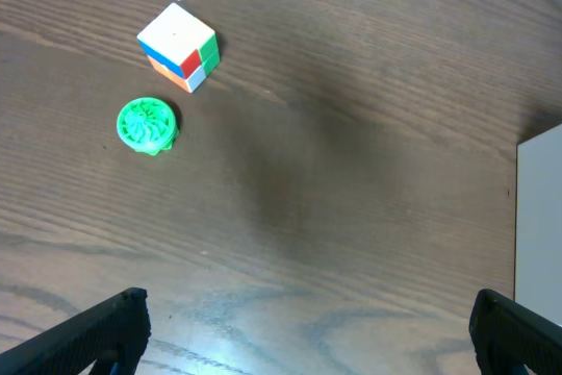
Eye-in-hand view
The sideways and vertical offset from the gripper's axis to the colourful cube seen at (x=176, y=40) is 11.7 cm left and 5.8 cm up.
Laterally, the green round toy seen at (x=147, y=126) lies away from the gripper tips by 14.6 cm left.
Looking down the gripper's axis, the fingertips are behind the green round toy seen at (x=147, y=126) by 23.4 cm.
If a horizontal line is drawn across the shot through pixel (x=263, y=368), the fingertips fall above it.
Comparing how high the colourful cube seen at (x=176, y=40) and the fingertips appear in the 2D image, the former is higher.
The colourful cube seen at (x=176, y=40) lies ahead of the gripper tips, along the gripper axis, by 26.3 cm.
